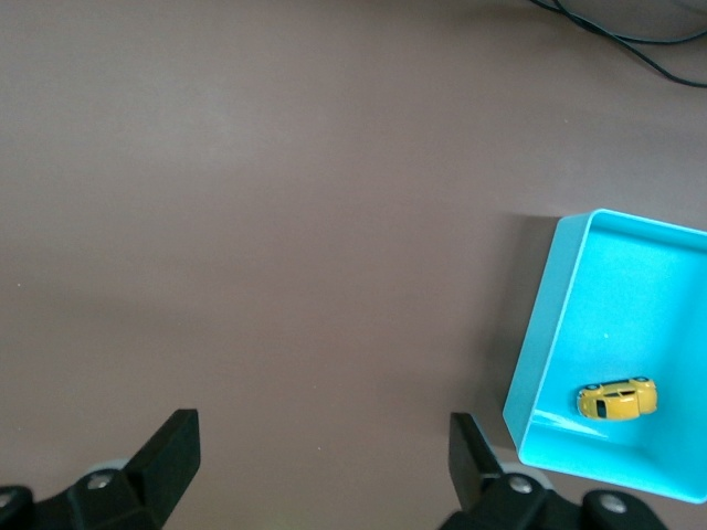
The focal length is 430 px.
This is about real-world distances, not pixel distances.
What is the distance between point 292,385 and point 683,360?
542 millimetres

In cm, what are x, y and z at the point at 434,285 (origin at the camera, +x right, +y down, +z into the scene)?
(10.9, 2.6, 59.8)

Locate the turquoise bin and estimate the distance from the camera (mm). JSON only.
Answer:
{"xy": [549, 332], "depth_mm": 490}

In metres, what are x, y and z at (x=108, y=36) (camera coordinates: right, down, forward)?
(-0.334, -0.310, 0.571)

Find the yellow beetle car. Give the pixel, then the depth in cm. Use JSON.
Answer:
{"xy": [618, 401], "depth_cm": 57.8}

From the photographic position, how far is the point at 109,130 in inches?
23.07

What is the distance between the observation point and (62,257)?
0.61 metres

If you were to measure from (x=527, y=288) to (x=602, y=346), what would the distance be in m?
0.14

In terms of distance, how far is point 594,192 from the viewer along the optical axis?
0.58 meters

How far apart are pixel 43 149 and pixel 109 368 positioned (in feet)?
1.06

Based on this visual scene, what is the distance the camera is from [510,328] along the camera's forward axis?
60.2 cm

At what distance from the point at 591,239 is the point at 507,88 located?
0.765ft

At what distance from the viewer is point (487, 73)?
1.846 ft

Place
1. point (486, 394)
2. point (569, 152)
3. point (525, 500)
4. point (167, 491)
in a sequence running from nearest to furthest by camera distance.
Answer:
point (525, 500), point (167, 491), point (569, 152), point (486, 394)

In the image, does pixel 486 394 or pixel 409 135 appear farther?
pixel 486 394

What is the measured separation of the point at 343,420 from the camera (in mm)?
625

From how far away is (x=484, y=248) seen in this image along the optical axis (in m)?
0.59

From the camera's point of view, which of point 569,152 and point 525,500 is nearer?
point 525,500

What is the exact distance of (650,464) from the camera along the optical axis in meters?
0.57
